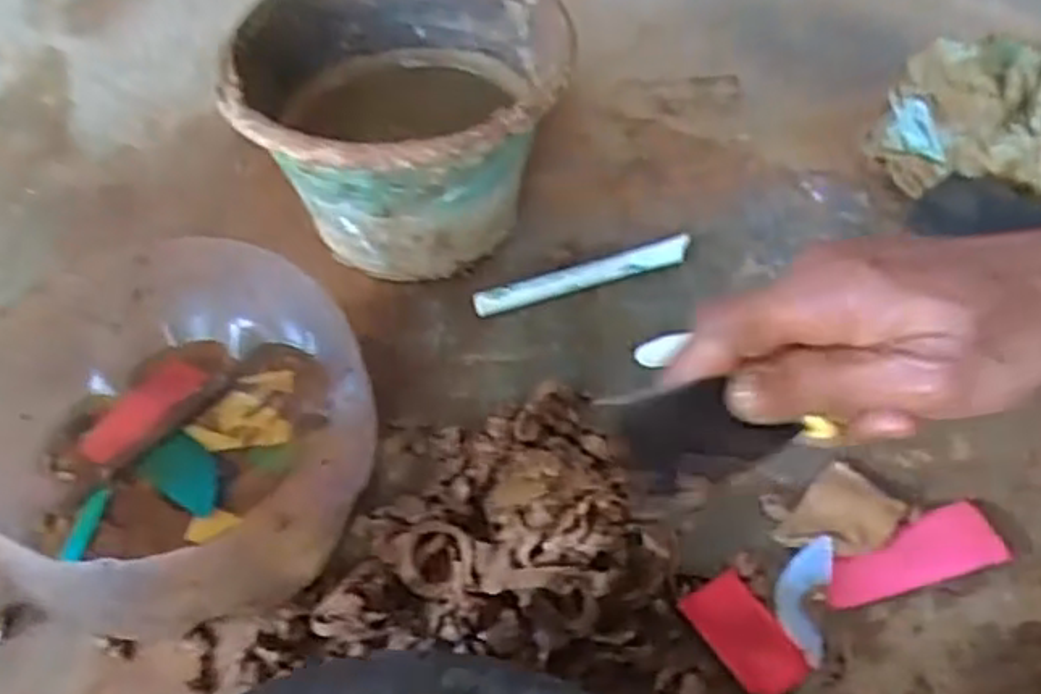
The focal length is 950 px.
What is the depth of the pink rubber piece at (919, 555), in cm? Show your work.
Edge pixels: (826, 592), (1003, 537)
True span ≈ 11.1 cm
Span in pixels = sqrt((1003 - 826)^2 + (592 - 537)^2) = 185 px
Depth = focal length * true span / span in pixels = 950 * 11.1 / 185 = 57.0 cm
